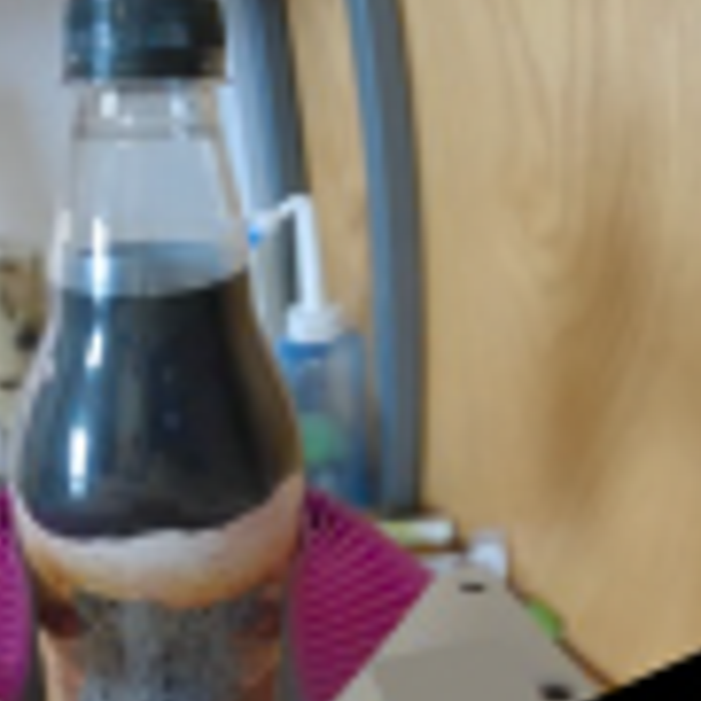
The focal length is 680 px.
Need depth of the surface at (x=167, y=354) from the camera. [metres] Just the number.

0.093

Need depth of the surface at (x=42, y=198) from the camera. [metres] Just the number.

0.524

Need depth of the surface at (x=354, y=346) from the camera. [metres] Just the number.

0.509

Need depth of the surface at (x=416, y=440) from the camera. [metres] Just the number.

0.515

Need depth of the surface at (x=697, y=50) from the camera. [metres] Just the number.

0.231

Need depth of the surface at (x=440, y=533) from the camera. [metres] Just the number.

0.497

